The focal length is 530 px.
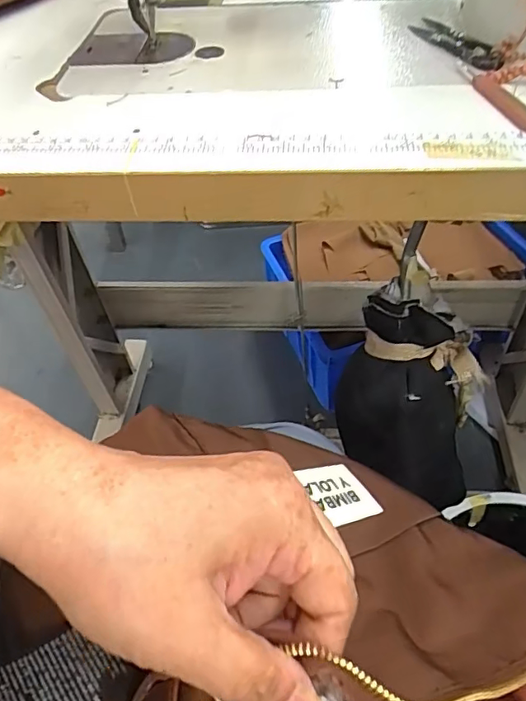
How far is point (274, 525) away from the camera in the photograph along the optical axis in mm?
167

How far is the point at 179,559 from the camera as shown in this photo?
6.15 inches

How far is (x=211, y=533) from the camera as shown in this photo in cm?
16.2

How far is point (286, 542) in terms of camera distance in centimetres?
16.9

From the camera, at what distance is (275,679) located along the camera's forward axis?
167mm

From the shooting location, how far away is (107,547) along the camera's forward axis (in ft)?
0.491

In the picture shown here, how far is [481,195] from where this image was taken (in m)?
0.311

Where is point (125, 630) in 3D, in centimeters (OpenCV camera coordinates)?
(-3.9, 8.0, 15.1)

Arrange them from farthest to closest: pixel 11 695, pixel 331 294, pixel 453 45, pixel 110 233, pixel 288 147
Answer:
pixel 110 233, pixel 331 294, pixel 453 45, pixel 288 147, pixel 11 695

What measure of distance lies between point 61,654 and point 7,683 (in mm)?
20

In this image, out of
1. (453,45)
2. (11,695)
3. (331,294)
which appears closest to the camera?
(11,695)

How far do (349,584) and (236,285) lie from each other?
2.410 ft

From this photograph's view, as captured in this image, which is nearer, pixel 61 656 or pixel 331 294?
pixel 61 656

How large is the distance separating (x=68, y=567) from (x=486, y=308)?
2.802 ft

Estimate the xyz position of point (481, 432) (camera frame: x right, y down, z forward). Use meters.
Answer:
(0.421, 0.159, 1.017)

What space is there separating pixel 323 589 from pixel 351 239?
3.107ft

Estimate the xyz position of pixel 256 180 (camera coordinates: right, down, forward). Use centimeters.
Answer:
(-0.4, -10.1, 31.2)

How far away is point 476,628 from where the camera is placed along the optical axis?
10.04 inches

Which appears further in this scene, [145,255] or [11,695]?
[145,255]

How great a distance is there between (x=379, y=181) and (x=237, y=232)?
3.820ft

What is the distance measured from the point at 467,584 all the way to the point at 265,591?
0.148m

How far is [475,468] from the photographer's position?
101.7cm

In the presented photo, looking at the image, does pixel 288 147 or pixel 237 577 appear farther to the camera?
pixel 288 147
